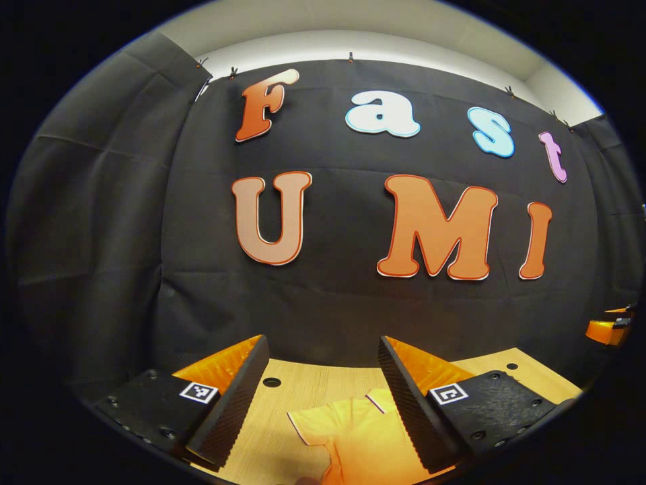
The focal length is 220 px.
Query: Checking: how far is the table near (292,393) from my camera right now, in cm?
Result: Depth: 48.2 cm.
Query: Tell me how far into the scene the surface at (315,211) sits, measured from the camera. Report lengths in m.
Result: 0.627 m or so.
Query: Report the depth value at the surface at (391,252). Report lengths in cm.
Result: Around 57.7 cm.
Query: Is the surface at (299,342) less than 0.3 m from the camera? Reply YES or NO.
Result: NO
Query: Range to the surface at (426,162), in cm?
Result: It's roughly 55.2 cm from the lens.
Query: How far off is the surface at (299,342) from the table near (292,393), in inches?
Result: Approximately 8.4 in.
